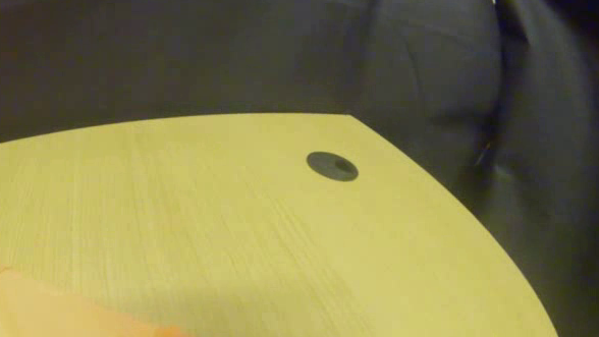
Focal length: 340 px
the point at (28, 158) z distance from camera ... 23 centimetres
the point at (312, 171) depth ... 30 centimetres
depth difference (the point at (119, 112) farther than the point at (14, 257)) ... 21 centimetres
camera proximity the point at (407, 247) vs the wooden table near (286, 280) ... the wooden table near (286, 280)
